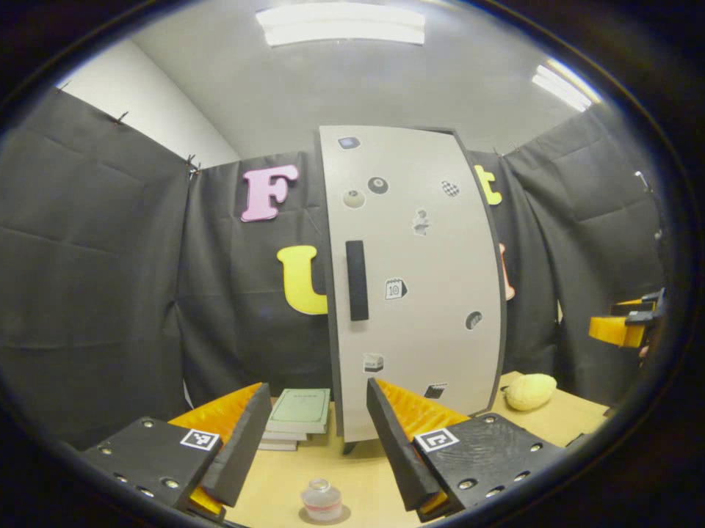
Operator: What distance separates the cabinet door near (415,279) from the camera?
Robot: That's 48.1 cm.
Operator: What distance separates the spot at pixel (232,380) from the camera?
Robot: That's 85.9 cm.
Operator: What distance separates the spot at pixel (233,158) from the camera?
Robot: That's 230.5 cm.
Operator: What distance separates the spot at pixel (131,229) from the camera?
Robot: That's 65.1 cm.
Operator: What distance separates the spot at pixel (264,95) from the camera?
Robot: That's 156.6 cm.
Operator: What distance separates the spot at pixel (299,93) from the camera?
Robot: That's 162.9 cm.
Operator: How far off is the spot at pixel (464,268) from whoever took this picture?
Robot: 48.6 cm or so.
